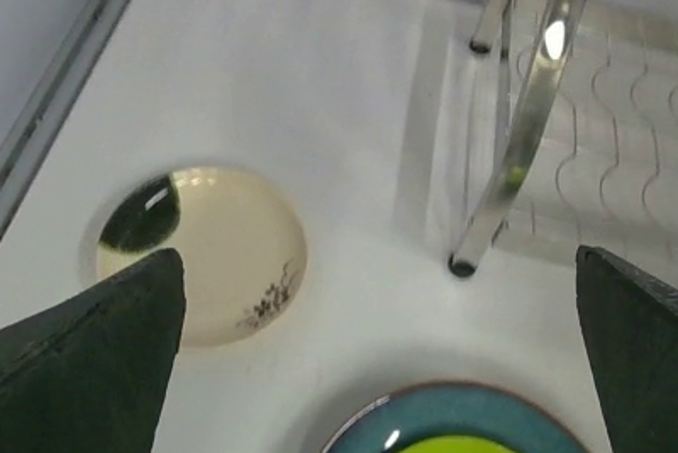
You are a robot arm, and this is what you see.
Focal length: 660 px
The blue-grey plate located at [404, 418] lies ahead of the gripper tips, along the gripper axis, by 8 cm.
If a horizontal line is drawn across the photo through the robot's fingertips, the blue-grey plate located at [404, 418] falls below it.
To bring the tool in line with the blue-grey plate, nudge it right.
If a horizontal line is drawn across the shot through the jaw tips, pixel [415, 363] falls below it.
